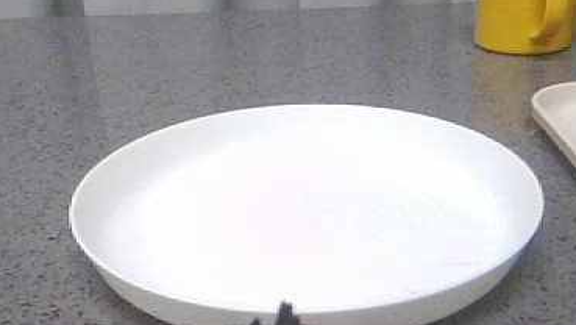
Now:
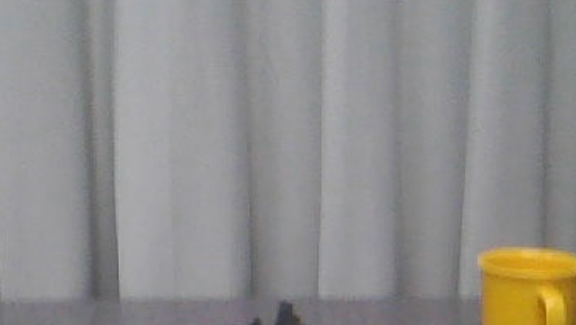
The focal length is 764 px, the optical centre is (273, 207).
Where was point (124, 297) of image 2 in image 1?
[88, 13]
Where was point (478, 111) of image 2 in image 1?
out of view
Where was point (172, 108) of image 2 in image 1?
out of view
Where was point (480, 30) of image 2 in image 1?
out of view
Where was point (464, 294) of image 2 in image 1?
out of view
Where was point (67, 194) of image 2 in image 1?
out of view
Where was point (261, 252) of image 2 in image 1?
out of view
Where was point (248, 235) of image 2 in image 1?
out of view
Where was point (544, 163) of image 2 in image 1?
out of view
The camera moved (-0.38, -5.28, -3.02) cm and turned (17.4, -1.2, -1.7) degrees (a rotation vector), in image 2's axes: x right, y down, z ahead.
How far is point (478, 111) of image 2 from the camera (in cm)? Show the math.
Match in image 1: out of view, so can't triangulate
Depth by eye ≈ 73.6 cm
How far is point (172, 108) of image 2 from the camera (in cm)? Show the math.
Match in image 1: out of view, so can't triangulate
Depth by eye ≈ 73.9 cm
